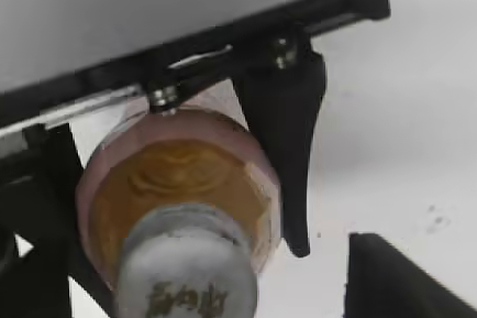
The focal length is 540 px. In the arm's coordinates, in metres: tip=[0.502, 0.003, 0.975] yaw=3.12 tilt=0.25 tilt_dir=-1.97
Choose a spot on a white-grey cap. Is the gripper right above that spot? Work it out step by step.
White-grey cap: at (185, 285)
Going straight down, the gripper lands at: (212, 278)
Offset right in the picture: about -0.007 m
Offset up in the picture: about 0.006 m
Picture right, in the arm's axes = (cos(yaw), sin(yaw)) = (cos(3.12), sin(3.12)) = (-1.000, 0.022)
Picture up, in the arm's axes = (-sin(yaw), cos(yaw)) = (-0.022, -1.000)
Move = offset right * picture right + offset up * picture up = -0.007 * (-1.000, 0.022) + 0.006 * (-0.022, -1.000) = (0.007, -0.006) m
New position = tip + move = (0.502, 0.003) + (0.007, -0.006) = (0.509, -0.003) m
Length of the move = sqrt(0.007^2 + (-0.006)^2) = 0.009 m
Lined up (within 0.02 m)? 0.009 < 0.02, so yes
